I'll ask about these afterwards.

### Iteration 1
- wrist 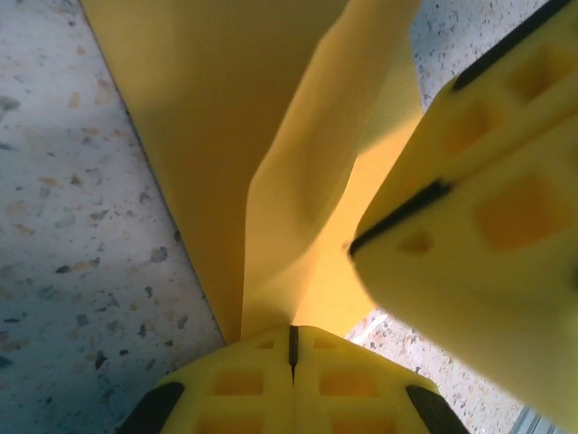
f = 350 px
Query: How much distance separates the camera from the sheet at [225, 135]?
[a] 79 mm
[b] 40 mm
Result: [a]

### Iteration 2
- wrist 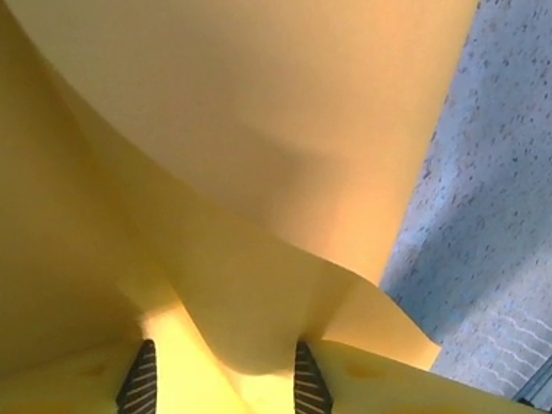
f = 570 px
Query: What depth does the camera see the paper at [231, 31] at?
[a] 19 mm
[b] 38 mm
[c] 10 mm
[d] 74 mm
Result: [d]
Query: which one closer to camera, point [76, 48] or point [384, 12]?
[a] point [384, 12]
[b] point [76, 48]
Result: [b]
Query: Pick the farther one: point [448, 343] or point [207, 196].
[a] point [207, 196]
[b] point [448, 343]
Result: [b]
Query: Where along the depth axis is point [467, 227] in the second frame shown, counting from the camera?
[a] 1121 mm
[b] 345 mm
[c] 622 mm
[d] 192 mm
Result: [d]

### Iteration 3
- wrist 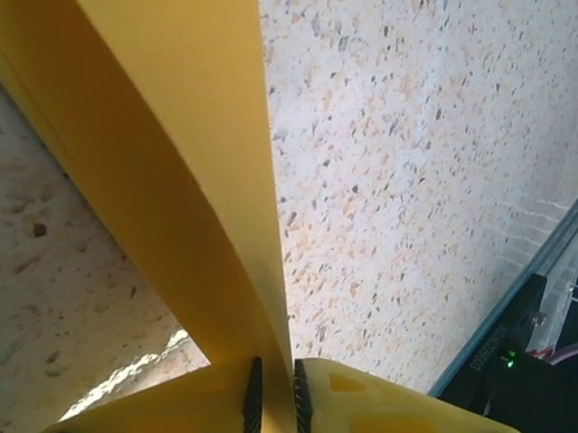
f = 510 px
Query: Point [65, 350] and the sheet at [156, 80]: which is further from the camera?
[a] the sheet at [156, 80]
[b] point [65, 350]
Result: [b]
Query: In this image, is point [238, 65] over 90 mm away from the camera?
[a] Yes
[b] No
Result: [b]
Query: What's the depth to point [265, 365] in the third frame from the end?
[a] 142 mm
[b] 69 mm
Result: [b]
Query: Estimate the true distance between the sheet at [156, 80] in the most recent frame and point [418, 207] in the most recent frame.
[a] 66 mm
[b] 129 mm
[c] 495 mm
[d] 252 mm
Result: [b]
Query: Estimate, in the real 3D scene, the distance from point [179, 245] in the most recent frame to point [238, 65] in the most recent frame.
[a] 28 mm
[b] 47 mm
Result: [a]
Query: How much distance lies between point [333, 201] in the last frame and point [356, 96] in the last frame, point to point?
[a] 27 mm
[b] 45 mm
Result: [a]
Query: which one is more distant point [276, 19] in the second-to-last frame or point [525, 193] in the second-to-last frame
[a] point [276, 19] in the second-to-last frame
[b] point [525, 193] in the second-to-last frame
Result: [b]
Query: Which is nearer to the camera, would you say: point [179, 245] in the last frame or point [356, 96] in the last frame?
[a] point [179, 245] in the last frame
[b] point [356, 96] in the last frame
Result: [a]
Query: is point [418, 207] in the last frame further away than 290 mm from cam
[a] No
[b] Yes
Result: [a]
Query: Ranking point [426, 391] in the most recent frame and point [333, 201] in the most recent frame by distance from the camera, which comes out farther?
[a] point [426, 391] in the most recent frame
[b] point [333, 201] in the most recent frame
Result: [a]
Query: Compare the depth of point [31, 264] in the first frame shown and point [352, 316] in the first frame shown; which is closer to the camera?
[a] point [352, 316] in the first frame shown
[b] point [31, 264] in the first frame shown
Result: [b]
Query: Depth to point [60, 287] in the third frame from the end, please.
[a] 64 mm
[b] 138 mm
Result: [a]
